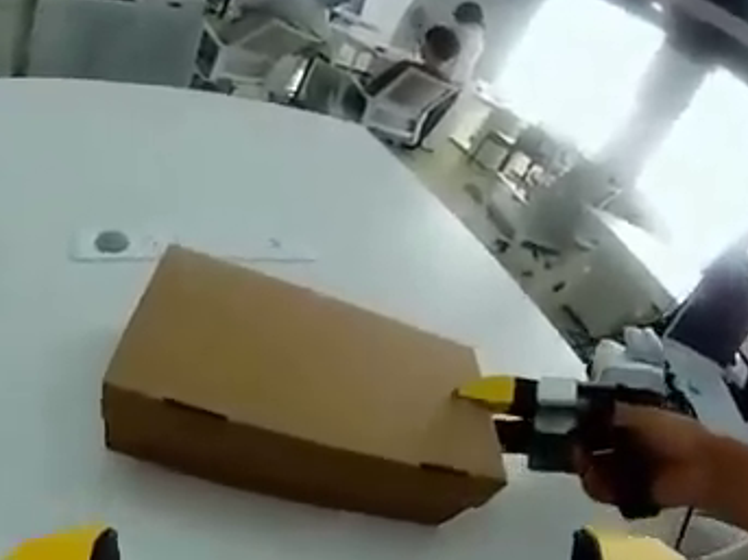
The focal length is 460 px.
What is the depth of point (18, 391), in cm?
30.4
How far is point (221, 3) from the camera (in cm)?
261.1
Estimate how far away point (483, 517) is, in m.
0.413
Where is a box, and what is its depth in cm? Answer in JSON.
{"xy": [249, 382], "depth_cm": 30.2}
